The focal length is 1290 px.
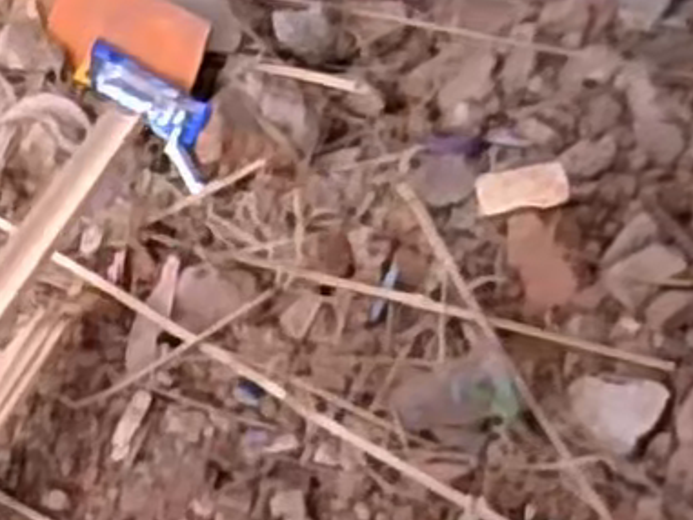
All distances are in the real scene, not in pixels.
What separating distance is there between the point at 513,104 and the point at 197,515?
1.869 feet

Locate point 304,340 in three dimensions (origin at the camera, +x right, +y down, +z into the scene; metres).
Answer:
(-0.037, 0.069, 1.108)

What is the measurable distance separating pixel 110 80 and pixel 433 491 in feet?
1.661

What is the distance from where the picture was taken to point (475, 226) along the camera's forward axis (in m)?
1.193

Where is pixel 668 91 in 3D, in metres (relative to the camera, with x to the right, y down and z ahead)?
(0.314, -0.167, 1.337)

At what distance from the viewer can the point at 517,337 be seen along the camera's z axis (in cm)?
110.4

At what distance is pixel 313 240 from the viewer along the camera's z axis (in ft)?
3.790

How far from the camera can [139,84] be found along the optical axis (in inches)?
47.95

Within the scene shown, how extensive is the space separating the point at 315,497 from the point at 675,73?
630 mm

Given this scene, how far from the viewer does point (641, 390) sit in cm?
107.7

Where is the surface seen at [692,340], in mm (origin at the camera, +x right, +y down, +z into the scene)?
(286, 68, 1136)

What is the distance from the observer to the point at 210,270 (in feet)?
3.652

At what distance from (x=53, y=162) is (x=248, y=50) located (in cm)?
22.6

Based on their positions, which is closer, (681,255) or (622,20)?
(681,255)

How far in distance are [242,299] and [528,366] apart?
24.1 centimetres

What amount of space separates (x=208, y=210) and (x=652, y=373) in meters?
0.400

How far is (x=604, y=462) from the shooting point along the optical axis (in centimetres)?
105.2

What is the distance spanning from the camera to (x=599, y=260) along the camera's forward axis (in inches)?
45.89

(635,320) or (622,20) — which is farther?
(622,20)

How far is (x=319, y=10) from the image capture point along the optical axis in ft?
4.398
